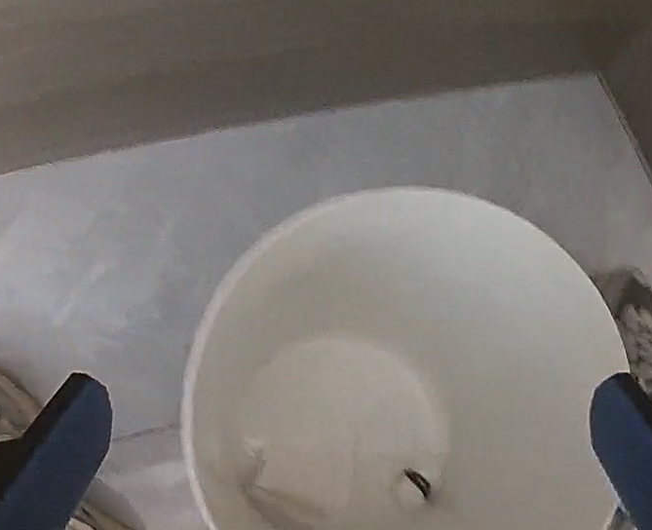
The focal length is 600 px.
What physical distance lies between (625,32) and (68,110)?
62.5 centimetres

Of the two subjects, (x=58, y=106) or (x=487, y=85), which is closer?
(x=58, y=106)

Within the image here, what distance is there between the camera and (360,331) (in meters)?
0.527

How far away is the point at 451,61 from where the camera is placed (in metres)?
0.607

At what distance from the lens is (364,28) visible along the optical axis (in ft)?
1.680

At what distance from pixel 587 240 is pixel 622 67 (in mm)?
242

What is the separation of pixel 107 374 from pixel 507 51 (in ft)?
1.740

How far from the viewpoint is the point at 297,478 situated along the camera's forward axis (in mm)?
494

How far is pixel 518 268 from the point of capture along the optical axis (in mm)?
350

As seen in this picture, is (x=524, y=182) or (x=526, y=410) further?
(x=524, y=182)

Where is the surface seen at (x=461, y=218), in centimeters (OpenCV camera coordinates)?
(7.6, -2.6, 33.4)

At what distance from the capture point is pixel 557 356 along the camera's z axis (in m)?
0.358

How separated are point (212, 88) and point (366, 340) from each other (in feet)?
0.891

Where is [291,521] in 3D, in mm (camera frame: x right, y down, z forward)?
(-30, 217, 476)

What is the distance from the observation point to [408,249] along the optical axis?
1.241 feet

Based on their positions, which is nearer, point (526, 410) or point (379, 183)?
point (526, 410)

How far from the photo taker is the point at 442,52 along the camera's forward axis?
583mm

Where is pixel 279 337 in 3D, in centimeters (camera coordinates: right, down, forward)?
(-3.9, 6.1, 50.0)

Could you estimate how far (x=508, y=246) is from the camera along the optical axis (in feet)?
1.113

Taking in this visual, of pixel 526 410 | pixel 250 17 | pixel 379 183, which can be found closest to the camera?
pixel 526 410

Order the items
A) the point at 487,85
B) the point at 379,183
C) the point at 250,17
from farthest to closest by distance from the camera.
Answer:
the point at 487,85, the point at 379,183, the point at 250,17

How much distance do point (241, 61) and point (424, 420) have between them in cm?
36.4

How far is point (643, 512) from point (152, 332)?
19.87 inches
